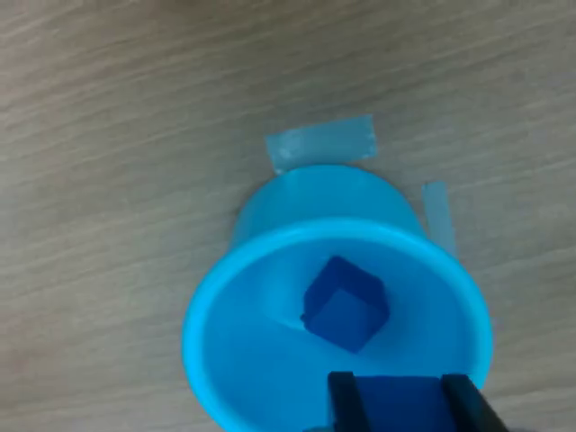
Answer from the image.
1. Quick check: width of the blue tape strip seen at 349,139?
0.016 meters.
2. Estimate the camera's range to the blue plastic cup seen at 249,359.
0.220 meters.
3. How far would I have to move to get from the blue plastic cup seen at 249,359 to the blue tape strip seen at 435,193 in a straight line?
0.104 meters.
